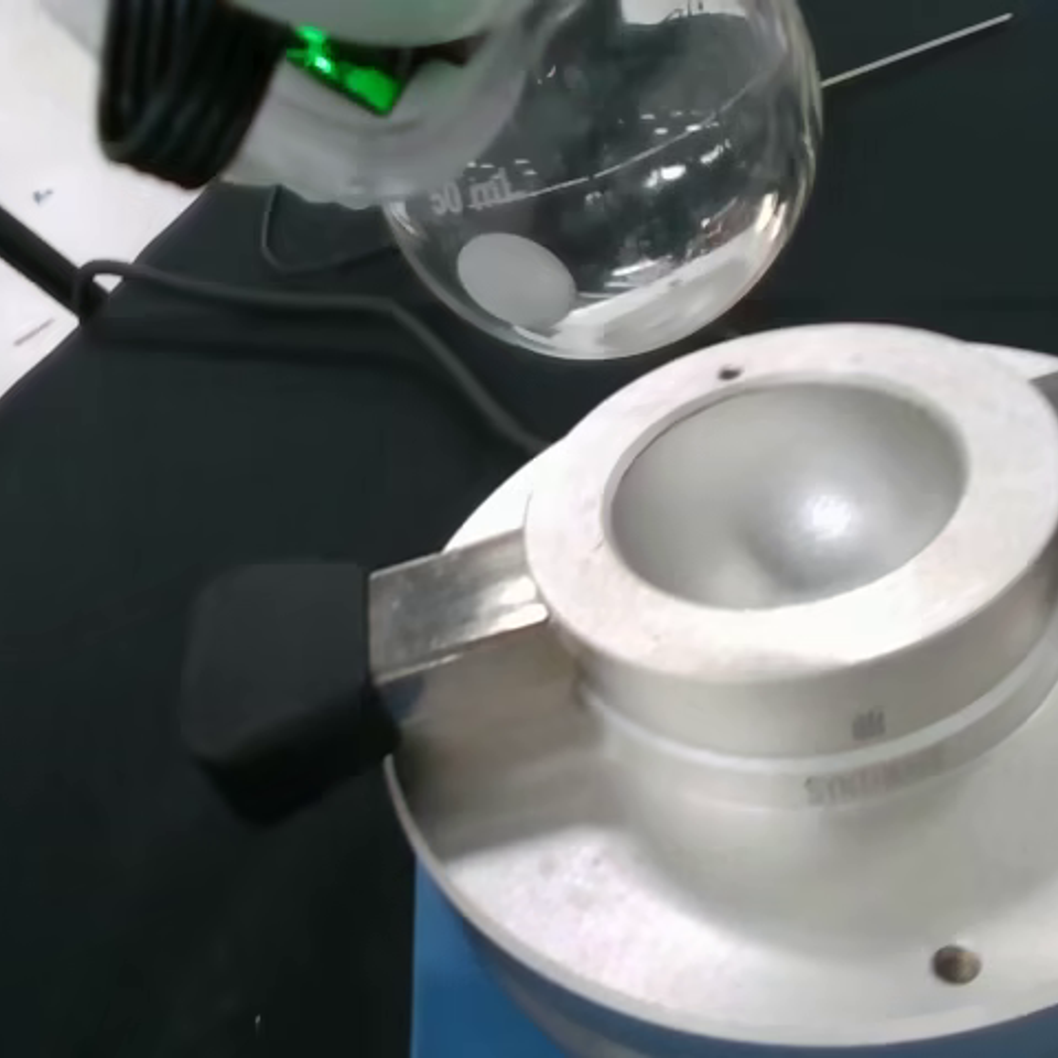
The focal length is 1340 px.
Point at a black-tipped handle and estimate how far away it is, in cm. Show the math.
Pixel: (283, 717)
Edge pixels: (182, 709), (368, 674)
Size in the image = √((368 − 182)² + (709 − 674)²) = 189 px
Actual size ≈ 2.9 cm
Distance = focal length × actual size / size in the image = 1340 × 2.9 / 189 = 20.6 cm
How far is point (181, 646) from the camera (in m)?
0.409
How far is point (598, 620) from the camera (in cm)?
18.8
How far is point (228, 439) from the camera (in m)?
0.486
